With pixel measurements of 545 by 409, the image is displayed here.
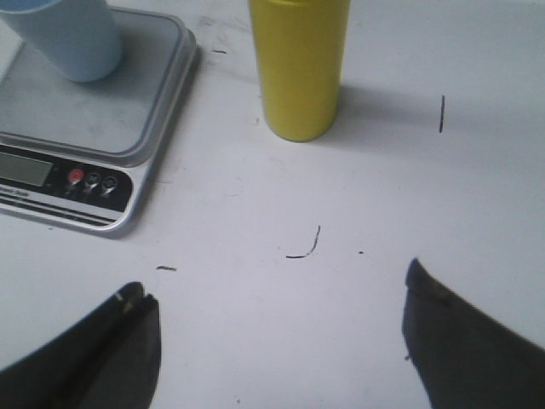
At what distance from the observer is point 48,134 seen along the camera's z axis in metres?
0.333

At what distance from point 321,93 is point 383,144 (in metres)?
0.082

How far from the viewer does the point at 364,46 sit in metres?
0.398

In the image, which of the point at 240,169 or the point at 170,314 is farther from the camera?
the point at 240,169

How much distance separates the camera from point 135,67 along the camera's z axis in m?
0.352

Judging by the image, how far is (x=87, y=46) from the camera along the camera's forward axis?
12.18 inches

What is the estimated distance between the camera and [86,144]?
1.074 ft

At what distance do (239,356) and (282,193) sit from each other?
12.7 centimetres

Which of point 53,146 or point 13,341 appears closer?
point 13,341

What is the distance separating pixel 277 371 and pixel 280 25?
22.2cm

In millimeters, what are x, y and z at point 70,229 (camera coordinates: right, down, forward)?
(-160, 28, 338)

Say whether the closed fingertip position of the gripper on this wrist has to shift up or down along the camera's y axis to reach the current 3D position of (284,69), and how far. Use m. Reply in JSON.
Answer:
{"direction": "up", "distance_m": 0.115}

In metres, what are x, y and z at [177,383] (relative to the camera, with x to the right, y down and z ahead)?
(-0.063, 0.128, 0.288)

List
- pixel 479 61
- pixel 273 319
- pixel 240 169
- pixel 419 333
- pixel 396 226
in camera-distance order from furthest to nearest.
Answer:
pixel 479 61 → pixel 240 169 → pixel 396 226 → pixel 273 319 → pixel 419 333

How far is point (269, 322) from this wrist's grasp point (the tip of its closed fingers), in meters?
0.193

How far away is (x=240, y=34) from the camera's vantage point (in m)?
0.412

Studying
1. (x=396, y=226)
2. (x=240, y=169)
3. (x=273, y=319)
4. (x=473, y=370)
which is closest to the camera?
(x=473, y=370)

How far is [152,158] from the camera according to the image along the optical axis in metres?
0.339

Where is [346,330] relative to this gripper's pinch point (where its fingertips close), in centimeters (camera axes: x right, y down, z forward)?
(5.0, 6.3, 17.8)

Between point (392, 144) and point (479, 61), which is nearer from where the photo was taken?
point (392, 144)

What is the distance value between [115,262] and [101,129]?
0.105m

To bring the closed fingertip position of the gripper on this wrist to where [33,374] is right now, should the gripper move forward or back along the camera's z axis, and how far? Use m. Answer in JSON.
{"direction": "back", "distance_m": 0.045}

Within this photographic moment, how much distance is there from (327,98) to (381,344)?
18.0 cm

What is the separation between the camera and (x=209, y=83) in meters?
0.389

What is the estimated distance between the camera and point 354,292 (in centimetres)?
30.5

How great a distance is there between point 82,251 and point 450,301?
0.301m

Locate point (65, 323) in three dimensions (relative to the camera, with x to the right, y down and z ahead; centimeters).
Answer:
(-14.9, 9.4, 30.8)
